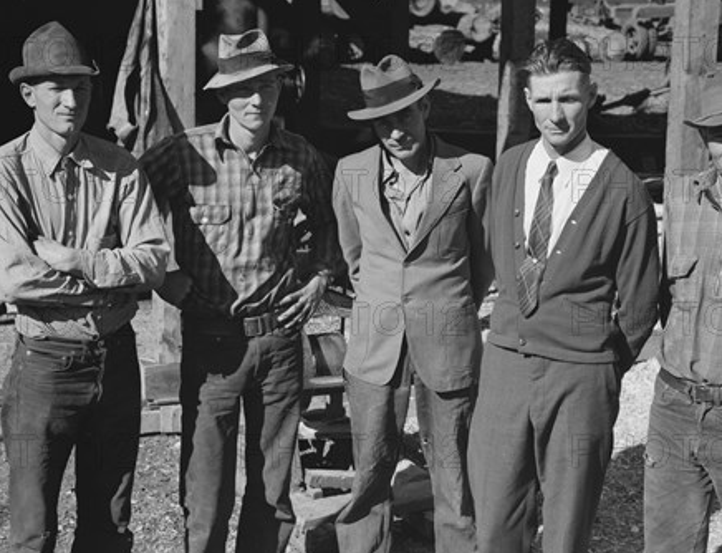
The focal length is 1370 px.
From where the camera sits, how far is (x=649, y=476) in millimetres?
4611

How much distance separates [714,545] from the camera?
602cm

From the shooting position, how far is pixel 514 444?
4.50 metres

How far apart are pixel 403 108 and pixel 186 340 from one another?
1179mm

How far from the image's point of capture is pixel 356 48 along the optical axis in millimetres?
22307

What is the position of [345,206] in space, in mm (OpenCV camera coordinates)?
(-59, -264, 5146)

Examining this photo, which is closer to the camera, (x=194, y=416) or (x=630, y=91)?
(x=194, y=416)

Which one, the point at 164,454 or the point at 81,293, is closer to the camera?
the point at 81,293

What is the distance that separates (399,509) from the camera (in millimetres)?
5998

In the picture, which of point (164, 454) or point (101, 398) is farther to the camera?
point (164, 454)

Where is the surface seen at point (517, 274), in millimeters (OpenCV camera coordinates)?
(519, -8, 4537)

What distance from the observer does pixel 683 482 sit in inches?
178

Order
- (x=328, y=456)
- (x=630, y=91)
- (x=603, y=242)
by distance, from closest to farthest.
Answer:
1. (x=603, y=242)
2. (x=328, y=456)
3. (x=630, y=91)

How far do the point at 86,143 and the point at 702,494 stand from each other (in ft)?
7.93

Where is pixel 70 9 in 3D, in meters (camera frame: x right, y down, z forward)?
(-2.42, -2.23, 11.52)

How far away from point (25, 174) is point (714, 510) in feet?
11.7

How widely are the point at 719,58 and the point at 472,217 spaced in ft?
63.8

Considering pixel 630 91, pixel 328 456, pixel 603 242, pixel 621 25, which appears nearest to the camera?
pixel 603 242

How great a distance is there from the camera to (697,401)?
447 cm

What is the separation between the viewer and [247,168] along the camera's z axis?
16.5ft

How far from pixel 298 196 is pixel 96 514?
136 cm

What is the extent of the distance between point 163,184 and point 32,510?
1251 mm

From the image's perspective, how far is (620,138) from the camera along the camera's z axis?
14.3m
